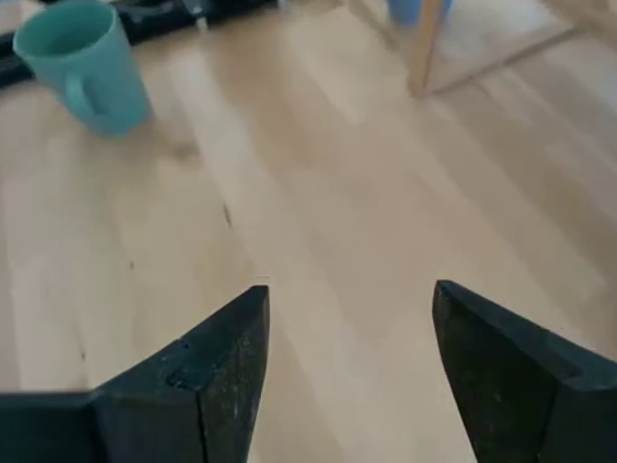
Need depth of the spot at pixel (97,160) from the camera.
roughly 0.411m
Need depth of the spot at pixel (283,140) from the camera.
roughly 0.405m
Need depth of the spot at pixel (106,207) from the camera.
roughly 0.379m
